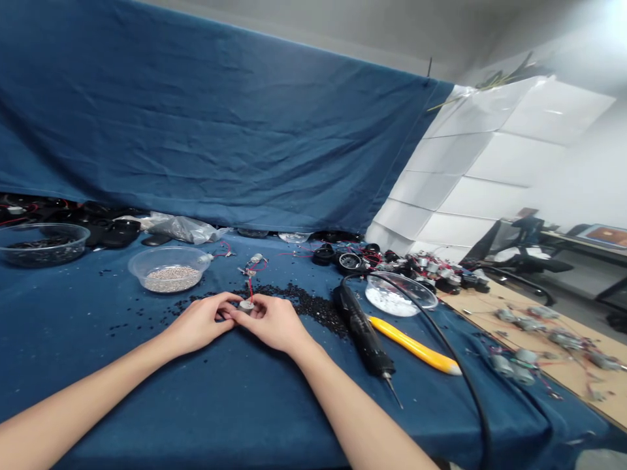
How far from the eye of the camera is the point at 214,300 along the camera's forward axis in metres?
0.29

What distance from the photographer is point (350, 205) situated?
29.50 inches

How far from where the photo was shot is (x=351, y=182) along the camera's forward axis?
70.3cm

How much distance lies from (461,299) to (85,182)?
1088 millimetres

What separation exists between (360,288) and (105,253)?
0.61 meters

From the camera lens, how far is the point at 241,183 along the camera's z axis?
0.61 metres

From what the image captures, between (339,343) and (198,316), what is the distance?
237 mm

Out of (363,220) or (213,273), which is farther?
(363,220)

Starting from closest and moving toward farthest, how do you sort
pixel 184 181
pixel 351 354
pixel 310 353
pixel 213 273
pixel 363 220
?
pixel 310 353 < pixel 351 354 < pixel 213 273 < pixel 184 181 < pixel 363 220

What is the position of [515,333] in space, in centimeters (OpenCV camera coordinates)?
(40.7, 27.2, 52.2)

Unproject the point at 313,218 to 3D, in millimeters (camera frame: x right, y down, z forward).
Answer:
(-3, -74, 701)

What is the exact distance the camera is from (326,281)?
53.3 centimetres

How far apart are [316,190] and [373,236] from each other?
368 millimetres

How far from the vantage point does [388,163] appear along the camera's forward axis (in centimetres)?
70.9

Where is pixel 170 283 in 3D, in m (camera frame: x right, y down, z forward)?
(-0.270, 0.124, 0.349)

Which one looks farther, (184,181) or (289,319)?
(184,181)

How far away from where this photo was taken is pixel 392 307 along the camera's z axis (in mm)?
492

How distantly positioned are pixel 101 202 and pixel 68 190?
8.6cm

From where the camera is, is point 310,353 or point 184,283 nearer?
point 310,353

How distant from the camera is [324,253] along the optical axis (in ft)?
2.09

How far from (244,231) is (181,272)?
0.32 metres

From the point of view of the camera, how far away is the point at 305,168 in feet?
2.09

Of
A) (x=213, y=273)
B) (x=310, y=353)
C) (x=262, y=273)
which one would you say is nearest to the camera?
(x=310, y=353)
